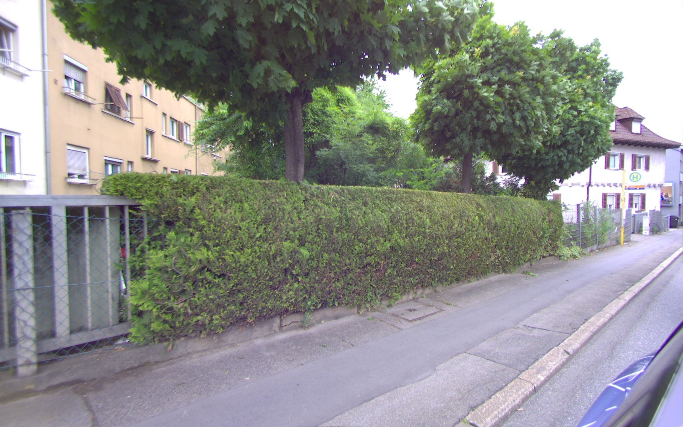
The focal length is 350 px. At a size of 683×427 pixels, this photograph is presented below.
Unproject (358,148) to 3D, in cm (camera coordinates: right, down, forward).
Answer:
(75, -203, 1218)

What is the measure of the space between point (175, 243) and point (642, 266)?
38.4 feet

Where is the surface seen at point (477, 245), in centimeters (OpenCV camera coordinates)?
(255, 63, 639)

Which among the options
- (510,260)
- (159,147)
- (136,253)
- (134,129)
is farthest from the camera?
(159,147)

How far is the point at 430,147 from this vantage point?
24.5 ft

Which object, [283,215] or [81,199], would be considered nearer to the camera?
[81,199]

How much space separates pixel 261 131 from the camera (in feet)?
40.2

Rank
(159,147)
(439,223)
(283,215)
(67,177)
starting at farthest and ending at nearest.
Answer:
1. (159,147)
2. (67,177)
3. (439,223)
4. (283,215)

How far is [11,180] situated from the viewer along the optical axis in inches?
389

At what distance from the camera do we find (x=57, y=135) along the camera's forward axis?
1174 centimetres

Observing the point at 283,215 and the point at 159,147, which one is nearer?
the point at 283,215

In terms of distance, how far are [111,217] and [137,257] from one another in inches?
15.1

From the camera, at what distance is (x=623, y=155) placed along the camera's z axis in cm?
2600

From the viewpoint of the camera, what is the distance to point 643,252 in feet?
42.0

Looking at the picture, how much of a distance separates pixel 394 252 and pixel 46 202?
378 cm

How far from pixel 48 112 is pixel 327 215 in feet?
39.1

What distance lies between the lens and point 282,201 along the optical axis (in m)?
3.70

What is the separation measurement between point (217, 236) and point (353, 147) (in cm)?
963

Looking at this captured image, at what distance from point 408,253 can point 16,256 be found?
4.21 meters

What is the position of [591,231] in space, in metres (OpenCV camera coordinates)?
(8.73, 0.74, 12.12)

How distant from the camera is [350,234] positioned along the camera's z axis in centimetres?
424

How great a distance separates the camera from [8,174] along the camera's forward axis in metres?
9.61

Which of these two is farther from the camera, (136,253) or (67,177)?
(67,177)
